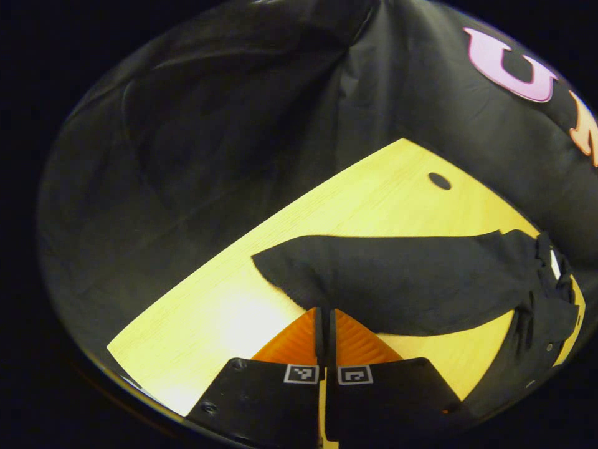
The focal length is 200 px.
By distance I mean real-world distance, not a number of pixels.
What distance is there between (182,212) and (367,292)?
1.425 feet

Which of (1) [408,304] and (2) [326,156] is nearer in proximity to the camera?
(1) [408,304]

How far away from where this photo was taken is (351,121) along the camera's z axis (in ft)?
1.966

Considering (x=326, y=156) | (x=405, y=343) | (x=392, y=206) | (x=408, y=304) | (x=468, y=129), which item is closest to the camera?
(x=405, y=343)

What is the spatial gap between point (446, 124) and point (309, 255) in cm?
56.2

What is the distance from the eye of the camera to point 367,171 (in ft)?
0.982

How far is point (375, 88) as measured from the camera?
451 mm

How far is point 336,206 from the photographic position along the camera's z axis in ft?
0.794

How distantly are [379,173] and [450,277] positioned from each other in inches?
8.42

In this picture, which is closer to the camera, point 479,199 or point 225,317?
point 225,317

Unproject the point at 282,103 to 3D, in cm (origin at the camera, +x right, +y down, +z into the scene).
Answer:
(-5.5, -34.4, 40.9)

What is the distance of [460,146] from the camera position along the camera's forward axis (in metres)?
0.377

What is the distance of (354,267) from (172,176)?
1.284 feet

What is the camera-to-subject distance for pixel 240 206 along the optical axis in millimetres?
550

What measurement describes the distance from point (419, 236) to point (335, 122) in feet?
1.946

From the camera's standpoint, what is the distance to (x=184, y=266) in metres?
0.494

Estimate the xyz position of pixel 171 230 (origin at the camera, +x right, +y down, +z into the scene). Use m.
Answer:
(-0.316, 0.015, 0.412)

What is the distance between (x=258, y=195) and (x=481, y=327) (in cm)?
60.8

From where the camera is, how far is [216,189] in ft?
1.486

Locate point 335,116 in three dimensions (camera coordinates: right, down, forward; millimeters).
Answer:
(113, -434, 595)

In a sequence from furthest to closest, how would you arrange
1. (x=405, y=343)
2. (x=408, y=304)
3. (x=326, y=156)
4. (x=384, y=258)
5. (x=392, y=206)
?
(x=326, y=156), (x=392, y=206), (x=384, y=258), (x=408, y=304), (x=405, y=343)

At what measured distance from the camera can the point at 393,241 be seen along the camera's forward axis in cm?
20.3

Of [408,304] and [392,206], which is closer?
[408,304]
